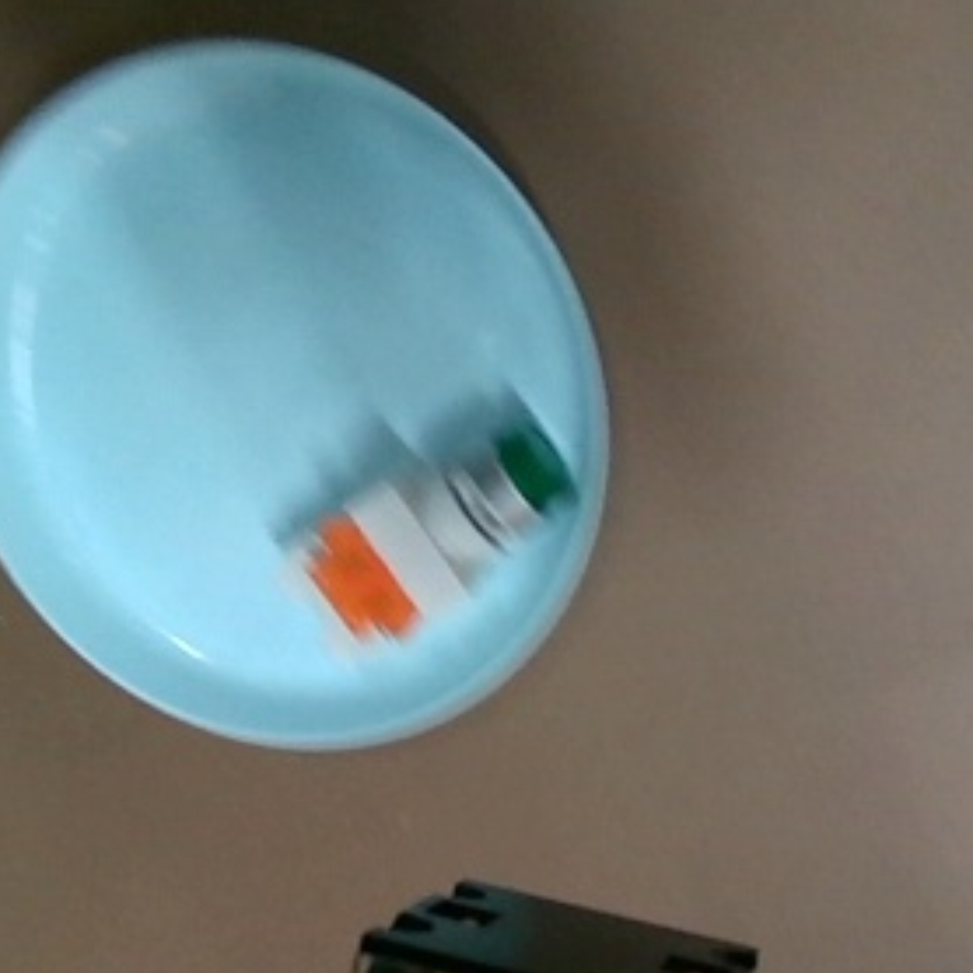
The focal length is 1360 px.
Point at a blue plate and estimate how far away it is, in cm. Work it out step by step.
Pixel: (236, 271)
Opposite edges: (14, 136), (531, 653)
Size in pixels = √((531 - 14)² + (653 - 136)²) = 731 px
True size ≈ 19.0 cm
Depth = focal length · true size / size in pixels = 1360 · 19.0 / 731 = 35.3 cm
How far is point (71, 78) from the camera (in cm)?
35.5
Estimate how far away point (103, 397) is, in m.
0.381
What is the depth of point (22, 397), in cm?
38.4
